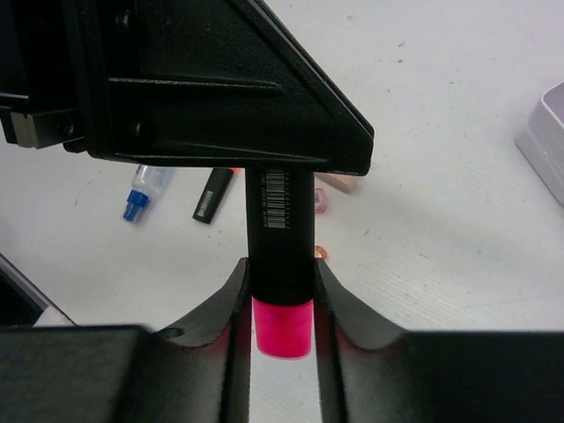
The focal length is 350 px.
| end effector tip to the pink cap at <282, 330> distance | 3.1 cm. |
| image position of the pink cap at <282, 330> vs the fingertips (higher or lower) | Lower. |
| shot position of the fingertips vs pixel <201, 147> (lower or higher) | Lower. |
